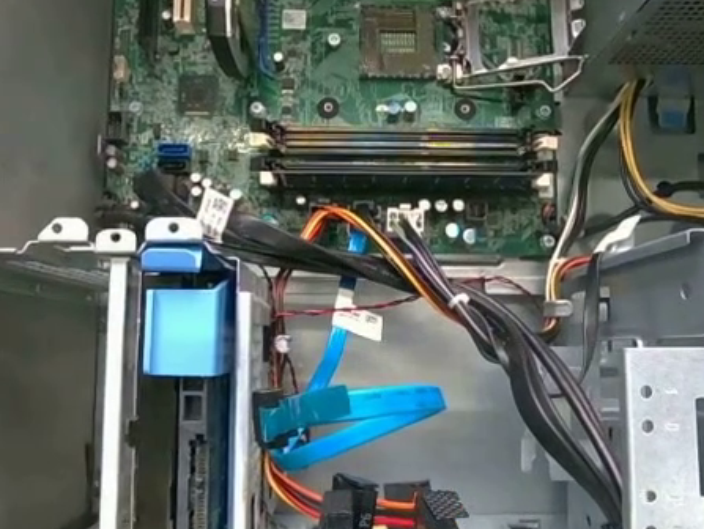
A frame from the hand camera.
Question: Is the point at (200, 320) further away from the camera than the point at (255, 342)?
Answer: No.

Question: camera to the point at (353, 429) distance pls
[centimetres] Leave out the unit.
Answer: 23.3

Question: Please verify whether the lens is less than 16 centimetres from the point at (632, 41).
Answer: No.

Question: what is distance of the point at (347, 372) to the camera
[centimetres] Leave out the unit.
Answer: 34.1

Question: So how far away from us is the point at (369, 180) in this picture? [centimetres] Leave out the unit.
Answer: 31.3

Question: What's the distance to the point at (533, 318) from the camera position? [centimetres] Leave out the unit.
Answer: 33.4

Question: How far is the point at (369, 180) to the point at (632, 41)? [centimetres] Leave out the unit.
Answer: 13.9

